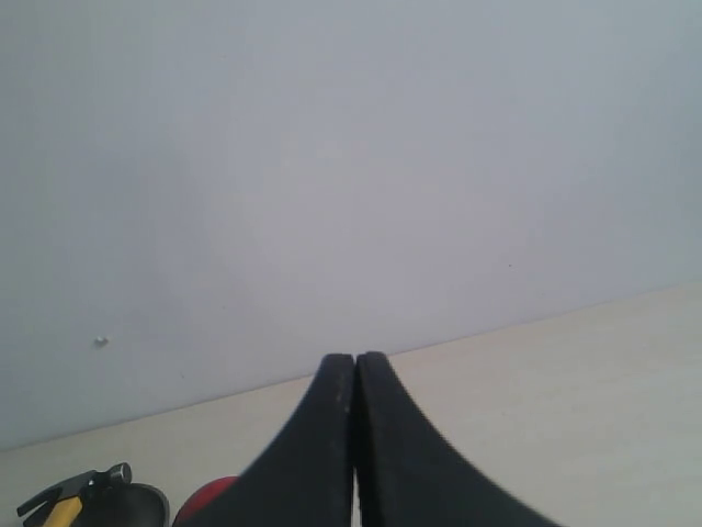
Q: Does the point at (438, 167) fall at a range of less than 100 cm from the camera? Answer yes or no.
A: Yes.
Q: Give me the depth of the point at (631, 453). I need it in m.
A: 0.425 m, roughly.
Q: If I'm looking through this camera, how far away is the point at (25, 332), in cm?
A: The camera is 62.0 cm from the point at (25, 332).
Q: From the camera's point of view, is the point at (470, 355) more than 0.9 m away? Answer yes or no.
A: No.
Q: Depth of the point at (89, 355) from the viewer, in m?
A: Approximately 0.634 m.
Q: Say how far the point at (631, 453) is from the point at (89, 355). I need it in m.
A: It comes to 0.563 m.
